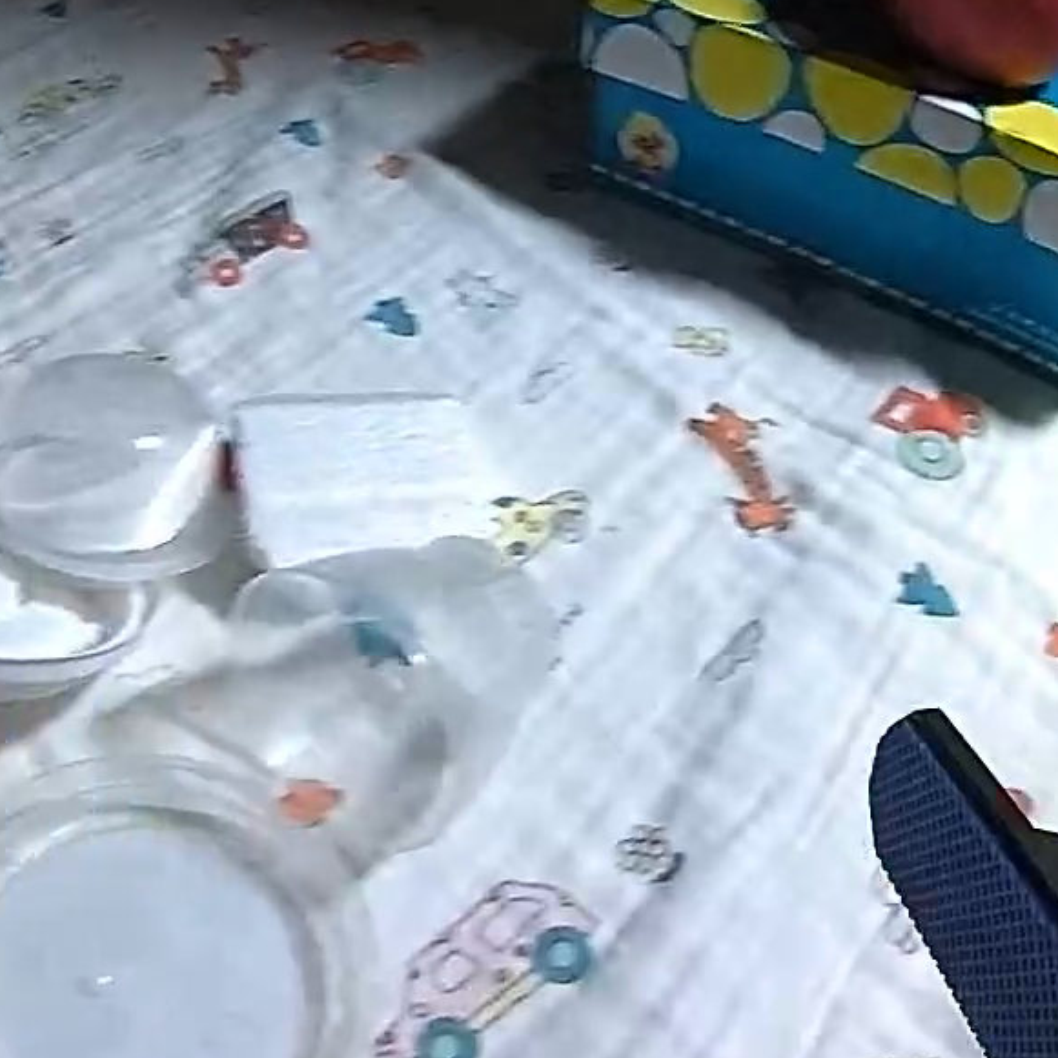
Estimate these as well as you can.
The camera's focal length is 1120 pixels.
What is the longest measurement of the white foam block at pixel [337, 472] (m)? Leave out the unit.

0.062

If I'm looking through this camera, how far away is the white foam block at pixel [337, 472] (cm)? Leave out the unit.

27.6

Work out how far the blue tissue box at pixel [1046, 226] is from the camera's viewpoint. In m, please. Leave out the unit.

0.306

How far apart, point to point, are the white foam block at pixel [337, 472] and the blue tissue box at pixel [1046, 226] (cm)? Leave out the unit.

23.0

